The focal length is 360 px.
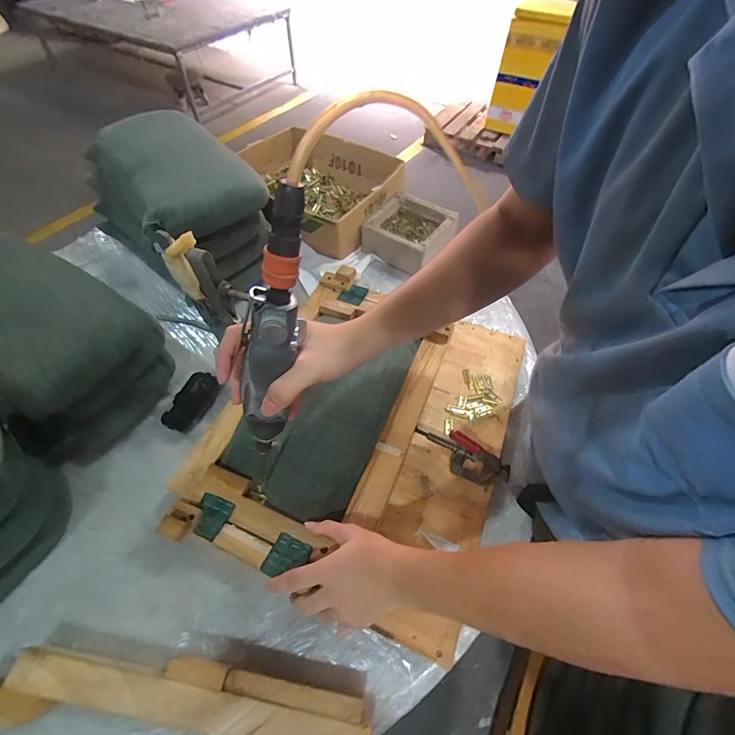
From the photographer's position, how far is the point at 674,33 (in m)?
0.186

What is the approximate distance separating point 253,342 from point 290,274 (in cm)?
7.4

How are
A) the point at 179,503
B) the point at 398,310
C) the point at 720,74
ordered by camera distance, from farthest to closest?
the point at 179,503 → the point at 398,310 → the point at 720,74

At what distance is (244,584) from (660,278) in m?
0.561

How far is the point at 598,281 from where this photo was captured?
10.53 inches

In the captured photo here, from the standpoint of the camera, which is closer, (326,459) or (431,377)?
(326,459)

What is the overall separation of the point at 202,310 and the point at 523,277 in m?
0.421

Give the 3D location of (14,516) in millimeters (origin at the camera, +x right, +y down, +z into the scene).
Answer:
(-421, 177, 430)

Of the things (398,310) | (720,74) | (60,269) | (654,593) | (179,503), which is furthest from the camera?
(60,269)

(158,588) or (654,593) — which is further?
(158,588)

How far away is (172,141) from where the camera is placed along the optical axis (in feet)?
2.237

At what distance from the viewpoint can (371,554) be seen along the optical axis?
40.5 centimetres

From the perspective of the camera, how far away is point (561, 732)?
72.0 centimetres

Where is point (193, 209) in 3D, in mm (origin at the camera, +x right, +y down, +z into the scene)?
(-290, -262, 599)

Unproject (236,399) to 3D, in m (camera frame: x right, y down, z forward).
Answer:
(-0.134, 0.033, 0.369)

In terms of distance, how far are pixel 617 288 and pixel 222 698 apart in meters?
0.552

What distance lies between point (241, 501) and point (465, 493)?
321 millimetres

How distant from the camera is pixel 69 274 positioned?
1.951ft

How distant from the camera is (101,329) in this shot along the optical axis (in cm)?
51.0

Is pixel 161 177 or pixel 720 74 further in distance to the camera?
pixel 161 177

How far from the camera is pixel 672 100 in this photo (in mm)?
189

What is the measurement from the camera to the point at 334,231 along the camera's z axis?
2.456 feet

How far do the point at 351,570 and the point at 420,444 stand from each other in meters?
0.235
